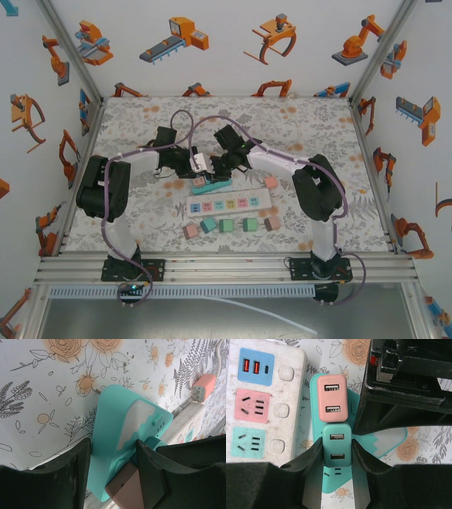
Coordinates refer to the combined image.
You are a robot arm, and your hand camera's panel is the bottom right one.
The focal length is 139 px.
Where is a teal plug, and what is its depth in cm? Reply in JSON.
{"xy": [337, 454], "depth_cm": 12.3}
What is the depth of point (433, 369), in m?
0.083
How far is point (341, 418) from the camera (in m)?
0.119
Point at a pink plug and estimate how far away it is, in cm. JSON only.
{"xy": [331, 397], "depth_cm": 11.6}
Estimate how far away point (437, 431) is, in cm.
23.7
